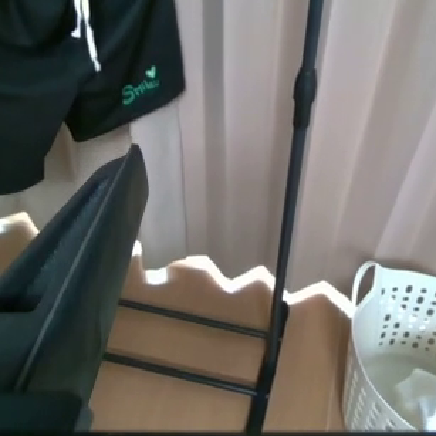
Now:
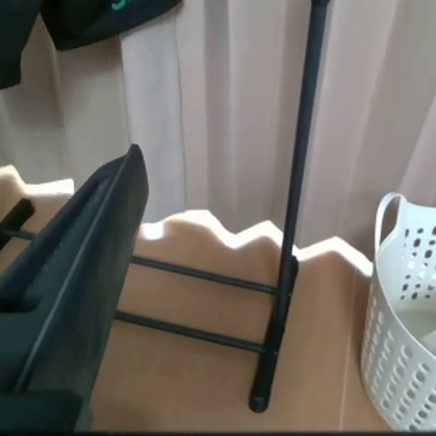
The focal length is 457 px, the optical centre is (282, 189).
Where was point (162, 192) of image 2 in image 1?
[165, 240]
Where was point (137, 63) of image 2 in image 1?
[144, 139]
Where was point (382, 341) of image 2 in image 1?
[357, 394]
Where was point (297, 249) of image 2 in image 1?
[288, 293]
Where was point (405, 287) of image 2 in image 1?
[383, 335]
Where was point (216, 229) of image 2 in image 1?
[214, 274]
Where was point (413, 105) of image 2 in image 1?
[389, 180]
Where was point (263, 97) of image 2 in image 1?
[256, 167]
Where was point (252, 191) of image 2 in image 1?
[246, 242]
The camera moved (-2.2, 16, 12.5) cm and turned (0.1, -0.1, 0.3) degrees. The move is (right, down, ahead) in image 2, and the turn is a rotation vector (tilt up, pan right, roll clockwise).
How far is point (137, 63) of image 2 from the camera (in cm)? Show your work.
Match in image 1: (144, 139)
Lens distortion: small
Without the rotation = (144, 139) rotated by (-0.1, 0.1, -0.3) degrees = (145, 141)
Parallax in y = 141 - 63 = 78 px
Pixels from centre = 141 - 189 = -48 px
Depth = (focal length * move down - pixels from centre * move ahead) / parallax = (457 * 16 - (-48) * 12.5) / 78 = (7312 - (-600)) / 78 = 7912 / 78 = 101.4 cm
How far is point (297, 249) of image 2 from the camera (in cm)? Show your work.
Match in image 1: (288, 293)
Lens distortion: small
Without the rotation = (288, 293) rotated by (-0.1, 0.1, -0.3) degrees = (289, 294)
Parallax in y = 294 - 249 = 45 px
Pixels from centre = 294 - 189 = 105 px
Depth = (focal length * move down - pixels from centre * move ahead) / parallax = (457 * 16 - 105 * 12.5) / 45 = (7312 - 1312.5) / 45 = 5999.5 / 45 = 133.3 cm
